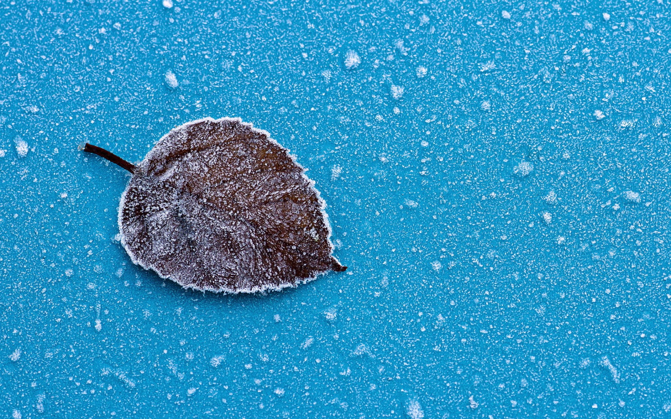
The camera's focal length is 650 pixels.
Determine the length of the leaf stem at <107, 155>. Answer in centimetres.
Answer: 1.3 cm
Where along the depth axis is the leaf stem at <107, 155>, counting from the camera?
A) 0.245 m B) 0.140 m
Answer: B)
